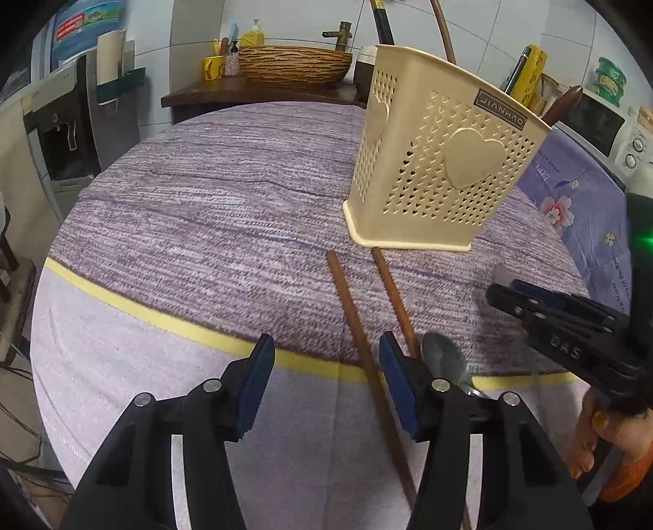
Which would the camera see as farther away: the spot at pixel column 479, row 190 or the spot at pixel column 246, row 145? spot at pixel column 246, row 145
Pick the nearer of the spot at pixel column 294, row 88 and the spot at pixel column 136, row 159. spot at pixel column 136, row 159
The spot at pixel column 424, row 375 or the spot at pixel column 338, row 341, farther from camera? spot at pixel column 338, row 341
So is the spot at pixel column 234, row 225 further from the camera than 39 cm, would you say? No
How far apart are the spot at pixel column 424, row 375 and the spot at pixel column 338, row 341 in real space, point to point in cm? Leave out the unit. 7.2
